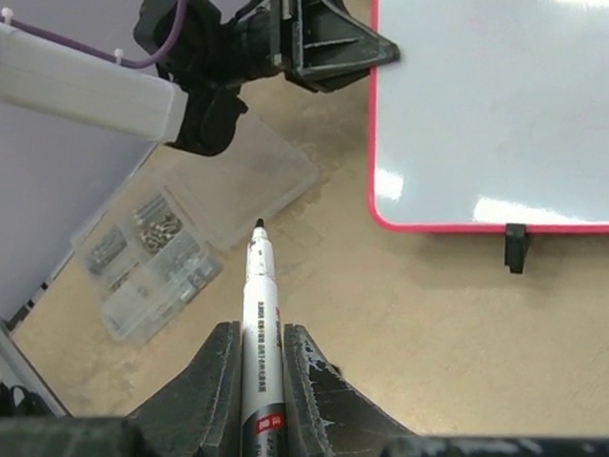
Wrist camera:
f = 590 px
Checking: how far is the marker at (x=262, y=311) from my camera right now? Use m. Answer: 0.146 metres.
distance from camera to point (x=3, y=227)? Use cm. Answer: 75.2 centimetres.
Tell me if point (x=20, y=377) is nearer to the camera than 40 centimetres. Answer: No.
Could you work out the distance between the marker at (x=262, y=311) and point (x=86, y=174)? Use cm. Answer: 73.6 centimetres.
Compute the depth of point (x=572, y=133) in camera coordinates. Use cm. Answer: 41.0 centimetres.
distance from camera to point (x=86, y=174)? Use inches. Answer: 31.9 inches.
